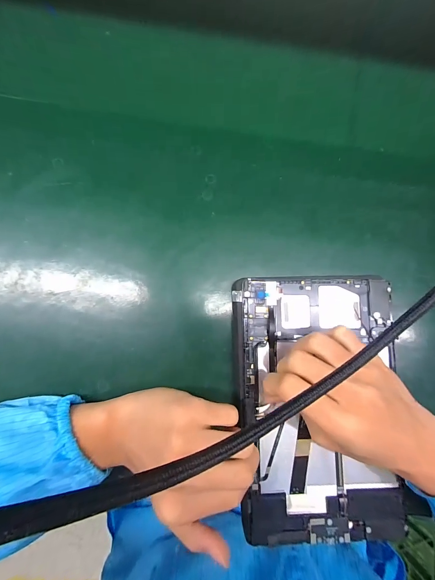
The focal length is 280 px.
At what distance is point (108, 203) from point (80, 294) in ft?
0.347

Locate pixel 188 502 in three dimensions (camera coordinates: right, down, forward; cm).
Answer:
(-2.0, 14.6, 19.5)

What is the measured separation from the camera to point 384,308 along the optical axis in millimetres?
286

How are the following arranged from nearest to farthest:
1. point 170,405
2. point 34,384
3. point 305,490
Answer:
point 170,405
point 305,490
point 34,384

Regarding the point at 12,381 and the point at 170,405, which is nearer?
the point at 170,405

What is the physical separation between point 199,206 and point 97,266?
0.128 m

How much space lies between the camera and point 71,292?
0.986 ft

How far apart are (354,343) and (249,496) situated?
0.170 metres

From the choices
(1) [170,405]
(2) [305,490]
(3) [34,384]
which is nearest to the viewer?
(1) [170,405]

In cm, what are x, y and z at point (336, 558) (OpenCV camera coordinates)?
(12.4, 28.0, 29.4)

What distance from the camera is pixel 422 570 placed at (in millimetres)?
616

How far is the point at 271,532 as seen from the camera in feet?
0.839

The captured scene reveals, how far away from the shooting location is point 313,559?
290 mm

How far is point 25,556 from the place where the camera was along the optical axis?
87.3 cm

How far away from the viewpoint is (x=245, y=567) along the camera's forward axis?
0.925 feet

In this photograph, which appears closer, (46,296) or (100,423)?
(100,423)

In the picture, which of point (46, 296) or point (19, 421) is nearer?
point (19, 421)

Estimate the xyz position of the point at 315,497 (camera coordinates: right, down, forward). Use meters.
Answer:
(0.091, 0.193, 0.264)

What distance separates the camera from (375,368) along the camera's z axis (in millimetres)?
223

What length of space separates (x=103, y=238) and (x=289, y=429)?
27.3cm

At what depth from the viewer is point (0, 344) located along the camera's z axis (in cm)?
29.3

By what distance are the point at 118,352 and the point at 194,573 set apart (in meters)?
0.208

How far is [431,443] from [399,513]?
0.090 m
